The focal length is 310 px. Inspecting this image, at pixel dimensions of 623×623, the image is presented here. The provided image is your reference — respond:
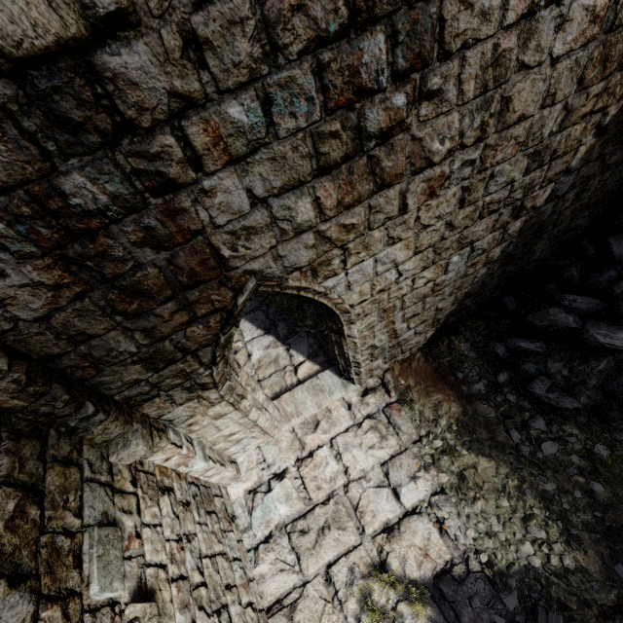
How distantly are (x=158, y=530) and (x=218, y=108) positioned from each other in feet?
14.3

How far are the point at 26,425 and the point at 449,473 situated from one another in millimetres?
5900

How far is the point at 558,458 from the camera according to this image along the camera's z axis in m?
5.16

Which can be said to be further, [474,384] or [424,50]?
[474,384]

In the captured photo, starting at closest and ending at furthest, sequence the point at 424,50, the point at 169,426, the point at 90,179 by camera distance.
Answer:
the point at 90,179 < the point at 424,50 < the point at 169,426

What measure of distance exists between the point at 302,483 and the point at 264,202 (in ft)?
17.2

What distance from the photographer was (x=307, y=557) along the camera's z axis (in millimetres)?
5211

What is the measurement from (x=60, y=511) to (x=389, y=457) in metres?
4.89

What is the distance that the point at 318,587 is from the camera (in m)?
4.98

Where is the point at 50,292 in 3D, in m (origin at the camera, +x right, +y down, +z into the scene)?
(-1.94, -0.14, 2.32)

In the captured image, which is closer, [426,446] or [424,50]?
[424,50]

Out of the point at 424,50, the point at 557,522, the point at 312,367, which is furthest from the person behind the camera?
the point at 312,367

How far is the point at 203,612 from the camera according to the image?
372 centimetres

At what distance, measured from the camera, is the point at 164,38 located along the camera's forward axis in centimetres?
166

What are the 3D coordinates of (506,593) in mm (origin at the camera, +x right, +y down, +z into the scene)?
(2842, 4103, 4535)

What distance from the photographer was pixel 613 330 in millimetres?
5266

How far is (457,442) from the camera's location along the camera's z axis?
223 inches

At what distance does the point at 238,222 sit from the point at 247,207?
0.15 meters

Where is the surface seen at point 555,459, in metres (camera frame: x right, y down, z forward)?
(4.03, 2.45, 5.14)

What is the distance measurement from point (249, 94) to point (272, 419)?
16.8 feet

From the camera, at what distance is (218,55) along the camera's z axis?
5.94 feet

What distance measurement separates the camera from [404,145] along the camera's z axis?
110 inches

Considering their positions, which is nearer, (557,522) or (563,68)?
(563,68)
